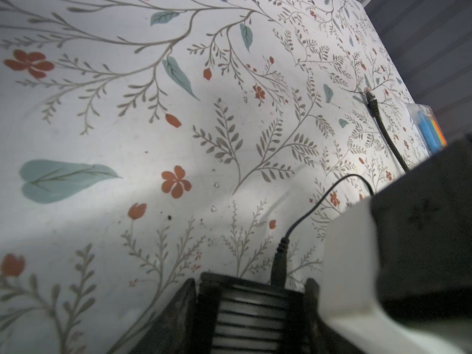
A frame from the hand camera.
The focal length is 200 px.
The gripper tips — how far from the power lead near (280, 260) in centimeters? 2.9
